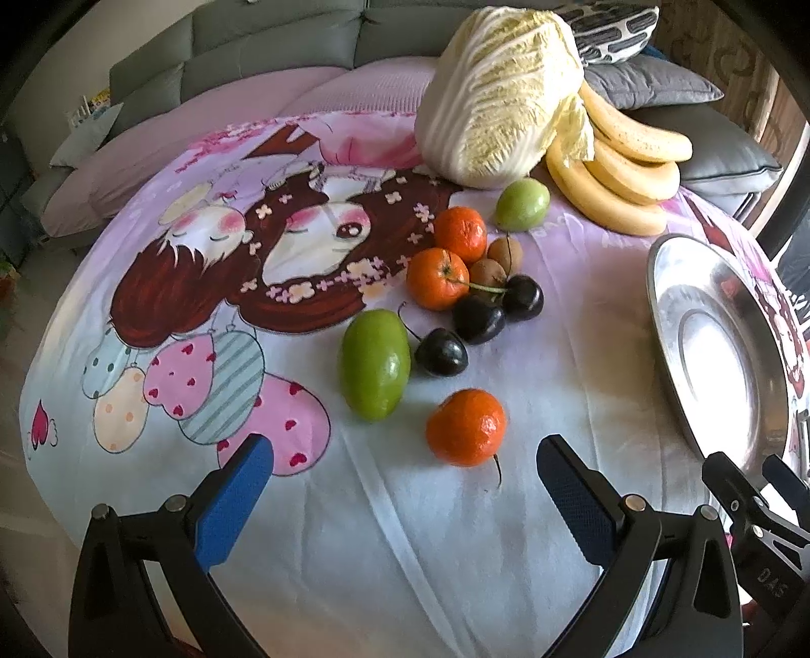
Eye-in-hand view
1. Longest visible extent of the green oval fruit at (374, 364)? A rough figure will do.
0.05 m
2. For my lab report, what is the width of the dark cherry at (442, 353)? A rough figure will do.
0.03 m
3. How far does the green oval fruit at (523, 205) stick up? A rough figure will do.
0.03 m
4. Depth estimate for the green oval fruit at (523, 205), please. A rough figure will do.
0.20 m
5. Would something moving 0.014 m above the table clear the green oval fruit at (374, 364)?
Nope
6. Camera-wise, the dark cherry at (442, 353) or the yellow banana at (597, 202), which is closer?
The dark cherry
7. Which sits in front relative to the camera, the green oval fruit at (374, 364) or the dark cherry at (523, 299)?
The green oval fruit
